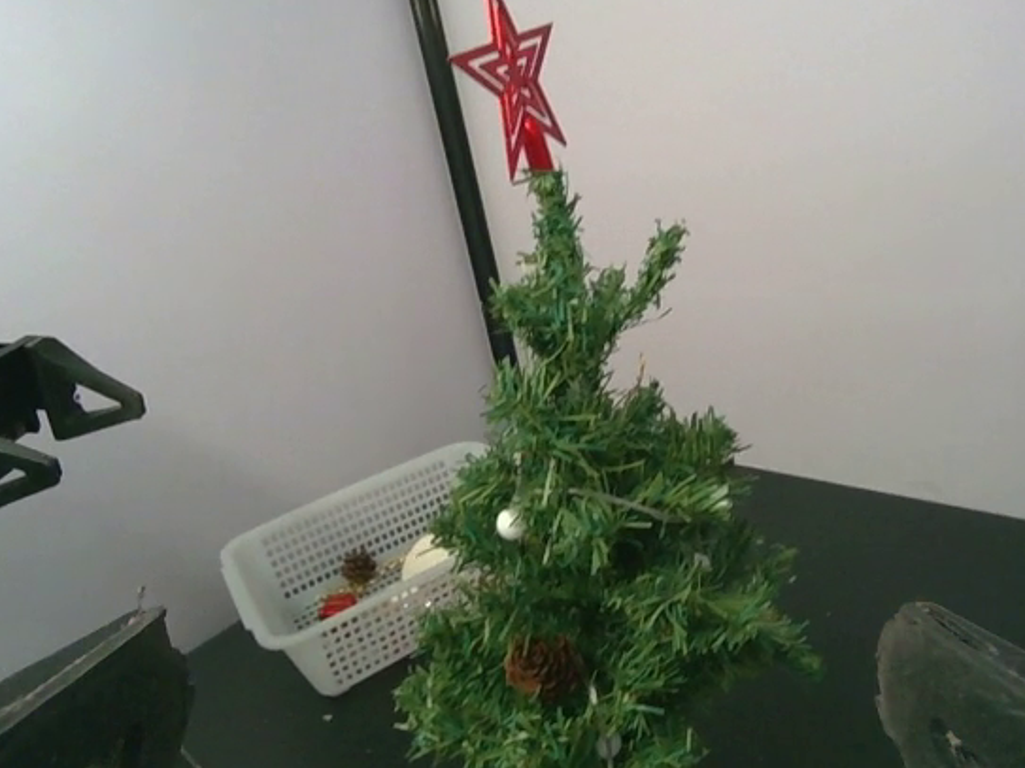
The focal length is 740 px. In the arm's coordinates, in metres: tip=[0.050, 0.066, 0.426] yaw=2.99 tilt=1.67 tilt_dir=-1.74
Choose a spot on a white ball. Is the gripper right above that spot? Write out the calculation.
White ball: at (510, 525)
Spot straight below the gripper: below the picture
Offset right in the picture ≈ -0.034 m
Offset up in the picture ≈ 0.229 m
Picture right, in the arm's axes = (cos(yaw), sin(yaw)) = (cos(2.99), sin(2.99)) = (-0.989, 0.151)
Picture up, in the arm's axes = (-sin(yaw), cos(yaw)) = (-0.151, -0.989)
Move = offset right × picture right + offset up × picture up = -0.034 × (-0.989, 0.151) + 0.229 × (-0.151, -0.989) = (-0.001, -0.232) m
Goal = tip + move = (0.050, 0.066) + (-0.001, -0.232) = (0.049, -0.166) m
Length of the move = √((-0.001)² + (-0.232)²) = 0.232 m
Lined up (within 0.02 m)? 0.232 ≥ 0.02, so no
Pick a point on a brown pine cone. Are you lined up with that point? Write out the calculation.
Brown pine cone: at (544, 667)
Spot straight below the gripper: below the picture
Offset right in the picture ≈ -0.032 m
Offset up in the picture ≈ 0.218 m
Picture right, in the arm's axes = (cos(yaw), sin(yaw)) = (cos(2.99), sin(2.99)) = (-0.989, 0.151)
Picture up, in the arm's axes = (-sin(yaw), cos(yaw)) = (-0.151, -0.989)
Move = offset right × picture right + offset up × picture up = -0.032 × (-0.989, 0.151) + 0.218 × (-0.151, -0.989) = (-0.001, -0.220) m
Goal = tip + move = (0.050, 0.066) + (-0.001, -0.220) = (0.049, -0.154) m
Length of the move = √((-0.001)² + (-0.220)²) = 0.220 m
Lined up (within 0.02 m)? 0.220 ≥ 0.02, so no
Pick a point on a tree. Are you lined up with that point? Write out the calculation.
Tree: at (589, 627)
Spot straight below the gripper: below the picture
Offset right in the picture ≈ -0.008 m
Offset up in the picture ≈ 0.242 m
Picture right, in the arm's axes = (cos(yaw), sin(yaw)) = (cos(2.99), sin(2.99)) = (-0.989, 0.151)
Picture up, in the arm's axes = (-sin(yaw), cos(yaw)) = (-0.151, -0.989)
Move = offset right × picture right + offset up × picture up = -0.008 × (-0.989, 0.151) + 0.242 × (-0.151, -0.989) = (-0.029, -0.241) m
Goal = tip + move = (0.050, 0.066) + (-0.029, -0.241) = (0.021, -0.175) m
Length of the move = √((-0.029)² + (-0.241)²) = 0.243 m
Lined up (within 0.02 m)? 0.243 ≥ 0.02, so no
